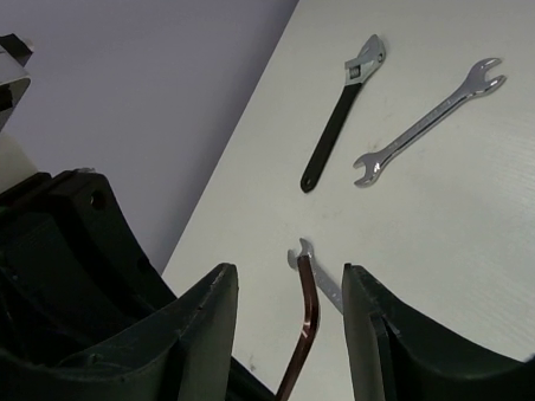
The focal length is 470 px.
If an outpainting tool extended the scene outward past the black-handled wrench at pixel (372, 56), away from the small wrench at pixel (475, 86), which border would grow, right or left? left
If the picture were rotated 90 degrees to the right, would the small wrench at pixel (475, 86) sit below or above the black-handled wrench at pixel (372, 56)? below
